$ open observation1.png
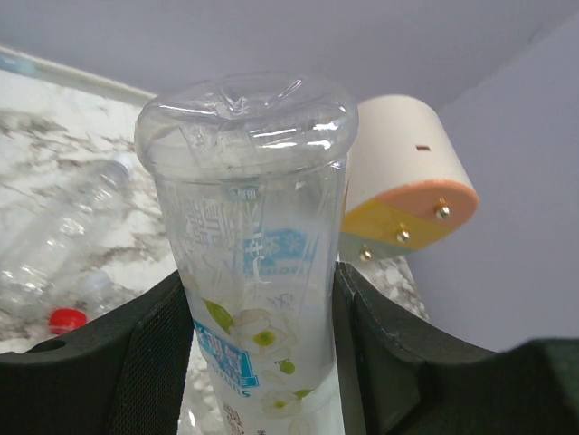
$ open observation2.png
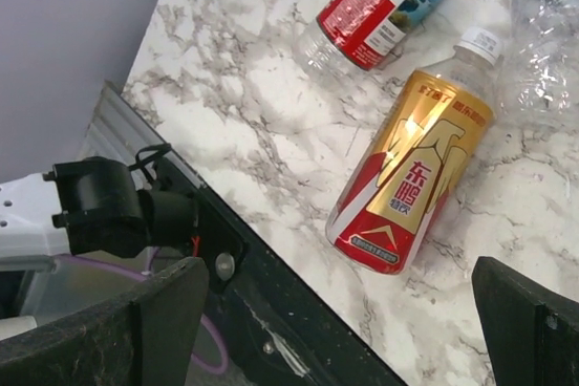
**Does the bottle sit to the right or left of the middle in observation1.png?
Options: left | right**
left

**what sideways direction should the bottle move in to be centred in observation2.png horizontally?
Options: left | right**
left

